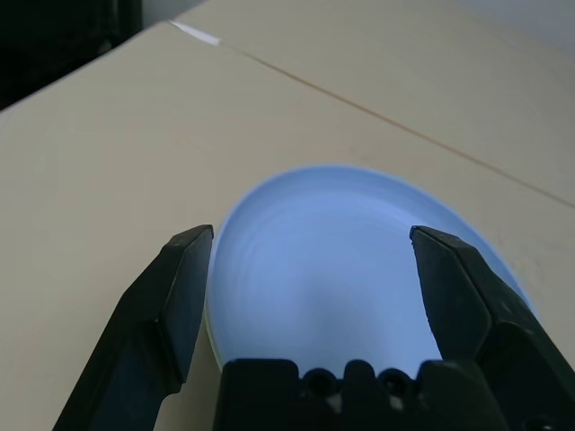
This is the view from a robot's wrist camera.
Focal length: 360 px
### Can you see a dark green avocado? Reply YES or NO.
NO

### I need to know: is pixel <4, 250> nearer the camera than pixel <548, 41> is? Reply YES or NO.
YES

